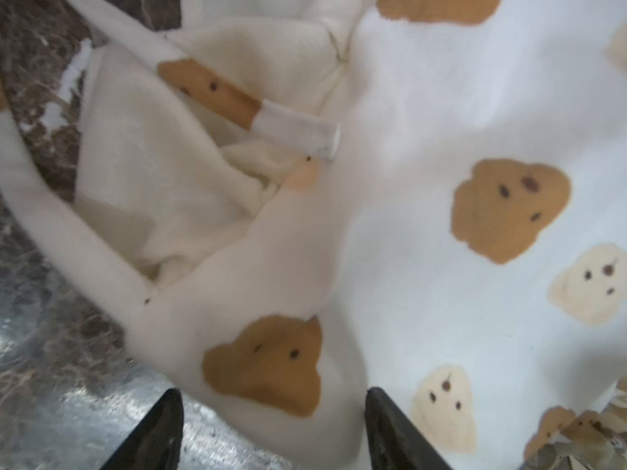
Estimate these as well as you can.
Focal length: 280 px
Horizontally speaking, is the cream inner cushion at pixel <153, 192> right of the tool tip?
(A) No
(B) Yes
(A)
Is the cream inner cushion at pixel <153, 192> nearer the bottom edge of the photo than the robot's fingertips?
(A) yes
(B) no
(B)
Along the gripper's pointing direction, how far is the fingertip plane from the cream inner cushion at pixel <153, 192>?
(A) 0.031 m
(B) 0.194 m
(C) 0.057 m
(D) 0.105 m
(A)
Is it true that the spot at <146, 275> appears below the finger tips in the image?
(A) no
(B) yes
(A)
